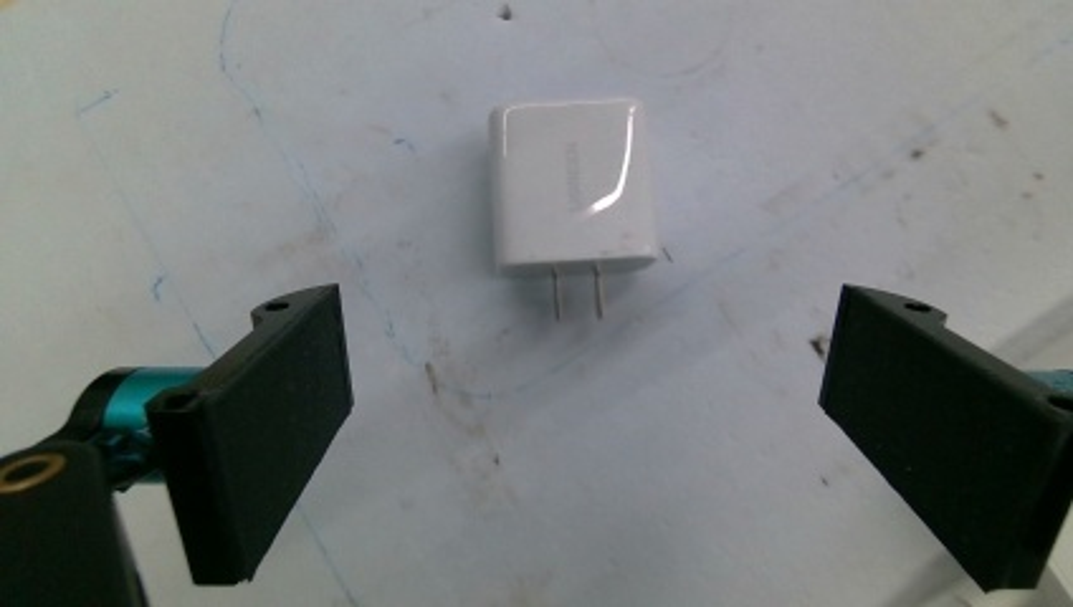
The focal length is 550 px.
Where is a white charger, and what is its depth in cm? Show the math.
Position in the image: (573, 185)
Endpoints: (493, 214), (655, 205)
Apparent size = √((655 - 493)² + (214 - 205)²) = 162 px
Actual size ≈ 4.5 cm
Distance = focal length × actual size / apparent size = 550 × 4.5 / 162 = 15.3 cm
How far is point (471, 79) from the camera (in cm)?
18.6
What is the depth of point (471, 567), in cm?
16.8
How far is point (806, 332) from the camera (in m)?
0.178
